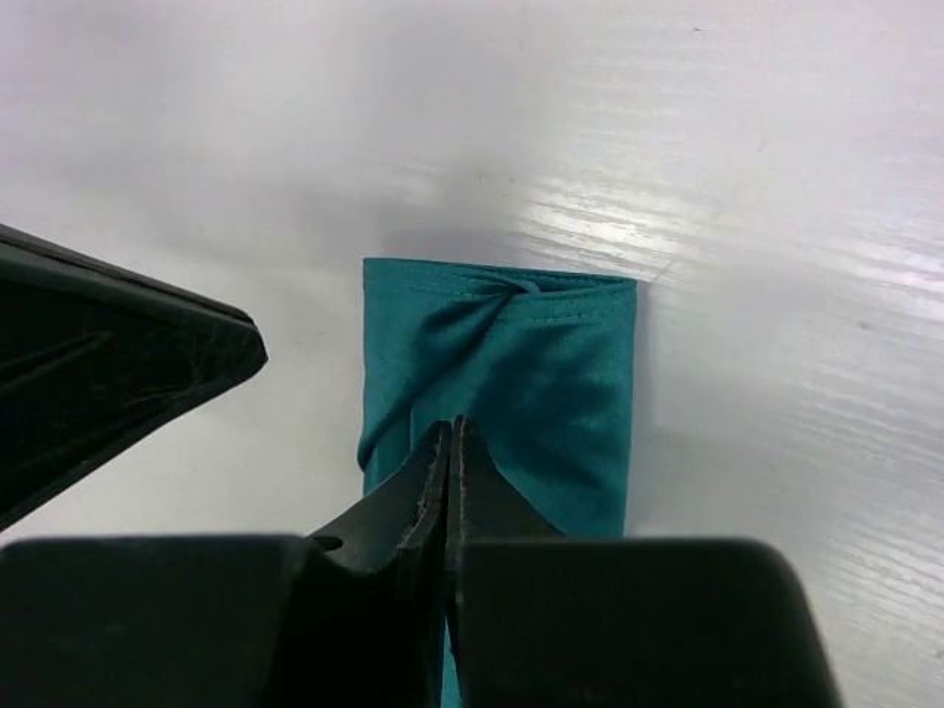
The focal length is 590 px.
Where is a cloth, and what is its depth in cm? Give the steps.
Location: (509, 347)
Opposite edges: (364, 388), (630, 408)
Span in pixels = √((630 − 364)² + (408 − 388)²) = 267 px
Real span ≈ 8.1 cm
Distance from the camera = focal length × real span / span in pixels = 590 × 8.1 / 267 = 17.9 cm
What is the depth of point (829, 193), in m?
0.141
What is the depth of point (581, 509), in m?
0.167
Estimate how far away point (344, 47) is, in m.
0.191
